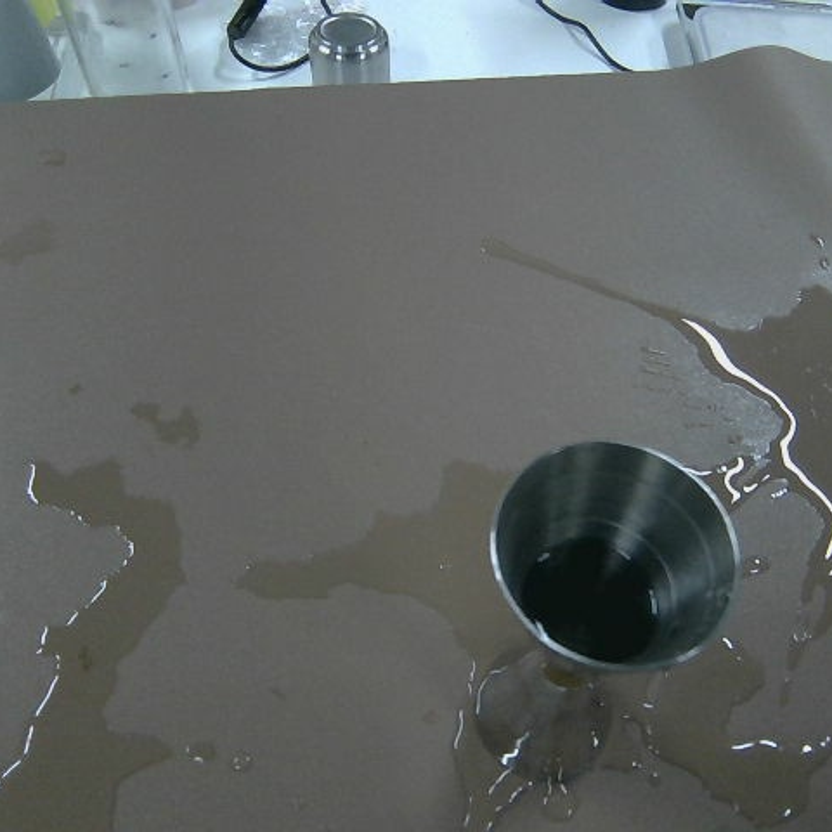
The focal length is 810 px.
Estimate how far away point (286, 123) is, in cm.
41.3
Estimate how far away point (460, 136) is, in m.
0.41
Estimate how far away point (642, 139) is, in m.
0.42
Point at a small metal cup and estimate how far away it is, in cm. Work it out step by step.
Position in the image: (614, 553)
Edges: (615, 444), (615, 669)
Apparent size = 669 − 444 = 225 px
Real size ≈ 5.0 cm
Distance = focal length × real size / apparent size = 810 × 5.0 / 225 = 18.0 cm
